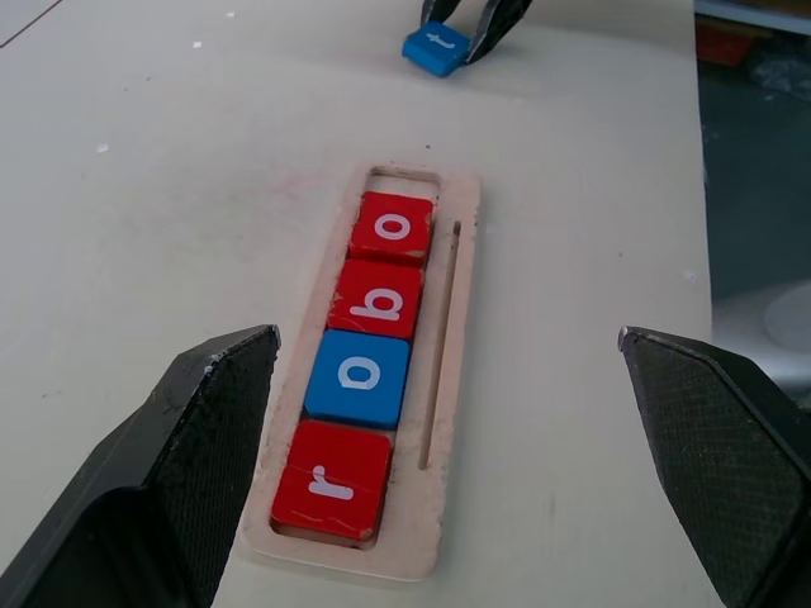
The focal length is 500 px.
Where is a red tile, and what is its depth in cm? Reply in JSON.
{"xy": [331, 490], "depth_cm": 14.7}
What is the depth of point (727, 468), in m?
0.069
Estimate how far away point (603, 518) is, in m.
0.155
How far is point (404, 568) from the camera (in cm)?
14.2
